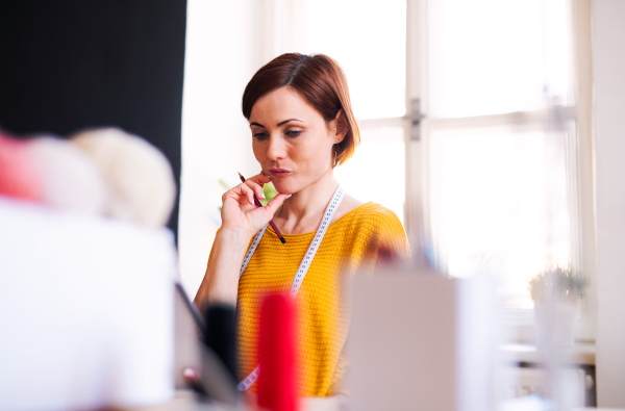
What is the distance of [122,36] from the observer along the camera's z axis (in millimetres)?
1412

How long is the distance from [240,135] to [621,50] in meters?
2.00

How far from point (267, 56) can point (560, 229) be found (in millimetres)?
1962

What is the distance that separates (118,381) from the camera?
0.45 metres

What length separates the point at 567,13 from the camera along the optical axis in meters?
2.41

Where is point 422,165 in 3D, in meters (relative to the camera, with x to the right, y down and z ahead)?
(0.61, -0.22, 2.71)

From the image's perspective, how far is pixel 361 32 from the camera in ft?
9.63

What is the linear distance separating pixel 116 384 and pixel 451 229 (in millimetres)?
2342

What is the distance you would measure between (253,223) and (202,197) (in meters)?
1.39

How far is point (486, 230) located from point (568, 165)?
489 mm

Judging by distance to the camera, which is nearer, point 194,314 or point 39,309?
point 39,309

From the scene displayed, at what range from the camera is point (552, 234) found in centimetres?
229

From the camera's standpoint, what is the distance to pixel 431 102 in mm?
2752

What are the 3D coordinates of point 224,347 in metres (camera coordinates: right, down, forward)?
(-0.09, 0.14, 0.50)

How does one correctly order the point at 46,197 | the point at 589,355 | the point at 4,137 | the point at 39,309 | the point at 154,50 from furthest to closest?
1. the point at 589,355
2. the point at 154,50
3. the point at 4,137
4. the point at 46,197
5. the point at 39,309

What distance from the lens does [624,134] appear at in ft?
6.95

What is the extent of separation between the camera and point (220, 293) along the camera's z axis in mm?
1064

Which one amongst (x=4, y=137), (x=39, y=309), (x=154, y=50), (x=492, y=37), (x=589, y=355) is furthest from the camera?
(x=492, y=37)

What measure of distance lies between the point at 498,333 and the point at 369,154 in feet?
8.06

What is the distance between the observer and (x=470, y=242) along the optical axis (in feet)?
8.34

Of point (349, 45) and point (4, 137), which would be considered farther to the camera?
point (349, 45)

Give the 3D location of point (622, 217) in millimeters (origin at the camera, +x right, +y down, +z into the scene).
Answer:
(1329, 54, 2092)

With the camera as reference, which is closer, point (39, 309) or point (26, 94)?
point (39, 309)
